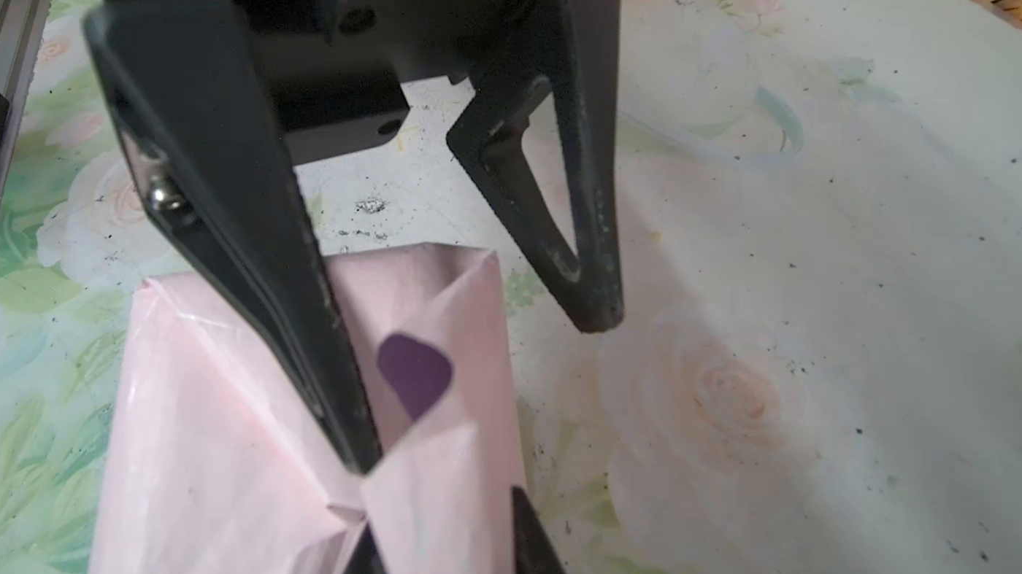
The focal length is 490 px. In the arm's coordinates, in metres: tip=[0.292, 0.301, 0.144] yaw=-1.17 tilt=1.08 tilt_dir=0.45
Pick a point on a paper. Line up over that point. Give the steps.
Paper: pixel (233, 503)
Where the gripper would land: (445, 516)
Offset right in the picture ~ -0.042 m
Offset up in the picture ~ 0.003 m
Picture right, in the arm's axes = (cos(yaw), sin(yaw)) = (cos(-1.17), sin(-1.17)) = (0.390, -0.921)
Picture up, in the arm's axes = (-sin(yaw), cos(yaw)) = (0.921, 0.390)
Move = offset right * picture right + offset up * picture up = -0.042 * (0.390, -0.921) + 0.003 * (0.921, 0.390) = (-0.014, 0.040) m
Goal = tip + move = (0.292, 0.301) + (-0.014, 0.040) = (0.278, 0.341) m
Distance to move = sqrt((-0.014)**2 + 0.040**2) = 0.042 m
Already lined up (within 0.02 m)? 0.042 >= 0.02, so no
